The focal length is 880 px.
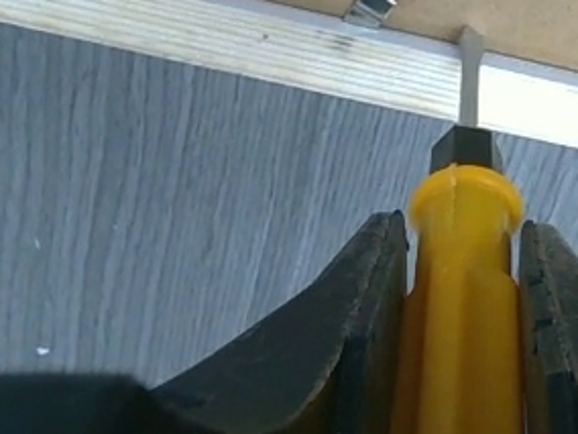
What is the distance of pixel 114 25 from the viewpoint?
8.29 inches

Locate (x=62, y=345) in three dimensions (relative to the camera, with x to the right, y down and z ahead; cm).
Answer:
(-6.2, 3.6, 27.5)

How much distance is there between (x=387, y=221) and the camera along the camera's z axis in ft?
0.458

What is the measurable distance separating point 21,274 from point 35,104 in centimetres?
5.2

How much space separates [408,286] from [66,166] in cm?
13.4

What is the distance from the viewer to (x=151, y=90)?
229mm

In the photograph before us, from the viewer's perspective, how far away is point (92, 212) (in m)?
0.250

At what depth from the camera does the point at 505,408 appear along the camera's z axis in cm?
10.6

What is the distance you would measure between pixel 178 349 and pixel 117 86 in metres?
0.082

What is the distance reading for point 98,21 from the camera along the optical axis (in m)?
0.210

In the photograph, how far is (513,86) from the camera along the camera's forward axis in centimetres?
20.1

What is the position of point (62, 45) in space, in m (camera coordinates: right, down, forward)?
(-0.054, -0.042, 0.226)

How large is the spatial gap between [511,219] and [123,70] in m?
0.124

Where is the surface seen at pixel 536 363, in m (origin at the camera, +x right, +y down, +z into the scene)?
(0.025, 0.015, 0.088)

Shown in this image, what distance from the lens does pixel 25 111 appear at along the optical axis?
0.237 metres

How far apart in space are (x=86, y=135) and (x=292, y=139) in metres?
0.052

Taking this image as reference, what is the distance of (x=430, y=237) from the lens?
0.437 ft
